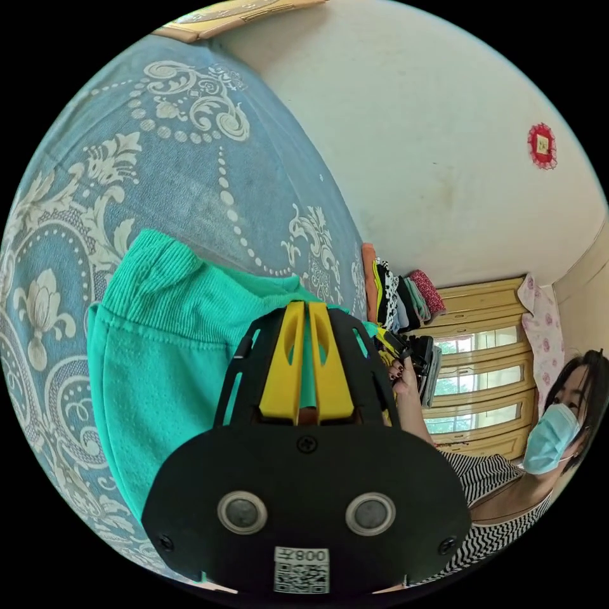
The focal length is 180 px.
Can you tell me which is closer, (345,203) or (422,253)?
(345,203)

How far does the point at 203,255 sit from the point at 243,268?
5.5 cm

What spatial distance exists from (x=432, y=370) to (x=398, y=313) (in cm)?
46.9

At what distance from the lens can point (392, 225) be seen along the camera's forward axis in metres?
0.88

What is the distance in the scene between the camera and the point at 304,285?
1.111 feet

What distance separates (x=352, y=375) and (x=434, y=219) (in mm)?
1118

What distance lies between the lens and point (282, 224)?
29.0cm

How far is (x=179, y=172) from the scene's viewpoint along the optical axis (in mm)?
127

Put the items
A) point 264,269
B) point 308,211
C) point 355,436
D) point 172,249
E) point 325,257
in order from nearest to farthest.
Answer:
point 355,436 → point 172,249 → point 264,269 → point 308,211 → point 325,257

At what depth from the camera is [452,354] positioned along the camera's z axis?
4.456ft

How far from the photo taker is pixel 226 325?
153 mm

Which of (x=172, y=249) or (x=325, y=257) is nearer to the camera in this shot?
(x=172, y=249)

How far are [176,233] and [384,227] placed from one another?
3.408ft

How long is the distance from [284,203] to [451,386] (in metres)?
2.02

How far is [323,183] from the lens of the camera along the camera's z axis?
1.631 feet

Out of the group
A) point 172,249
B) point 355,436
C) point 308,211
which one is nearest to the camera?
point 355,436

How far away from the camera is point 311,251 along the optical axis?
1.253 feet

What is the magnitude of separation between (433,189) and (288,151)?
71.9 centimetres

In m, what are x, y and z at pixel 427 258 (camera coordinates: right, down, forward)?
(0.915, -0.385, 1.143)

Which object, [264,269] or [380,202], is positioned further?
[380,202]

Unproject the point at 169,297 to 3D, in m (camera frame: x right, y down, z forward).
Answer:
(-0.099, -0.008, 0.105)

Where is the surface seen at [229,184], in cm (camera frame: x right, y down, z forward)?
(-10.3, -16.5, 19.0)

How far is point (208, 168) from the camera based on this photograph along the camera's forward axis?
15.8 centimetres
